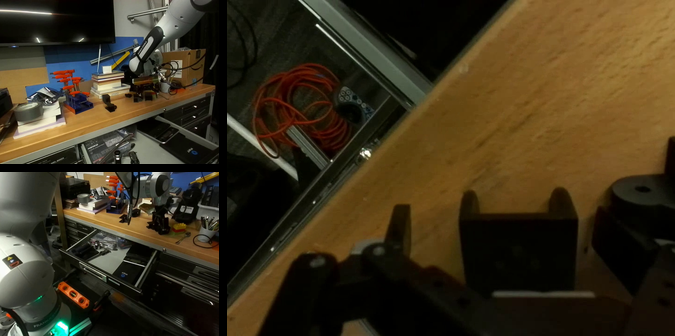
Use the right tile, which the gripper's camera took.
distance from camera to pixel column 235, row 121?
127.6 centimetres

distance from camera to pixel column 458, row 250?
19.4 centimetres

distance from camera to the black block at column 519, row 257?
14.5 centimetres

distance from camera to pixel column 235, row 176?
134.9 centimetres

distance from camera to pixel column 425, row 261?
20.1 centimetres

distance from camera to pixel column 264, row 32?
112.0 centimetres

